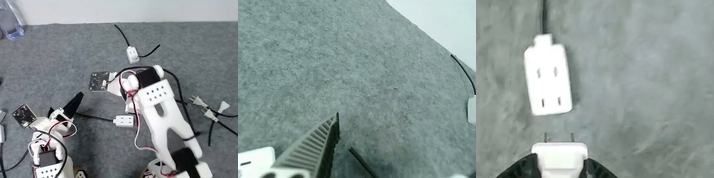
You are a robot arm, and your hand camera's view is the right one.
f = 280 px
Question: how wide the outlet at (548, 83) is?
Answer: My estimate is 31 mm.

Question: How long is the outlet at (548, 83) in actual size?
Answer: 57 mm end to end.

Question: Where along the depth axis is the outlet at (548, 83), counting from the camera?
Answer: Its depth is about 205 mm.

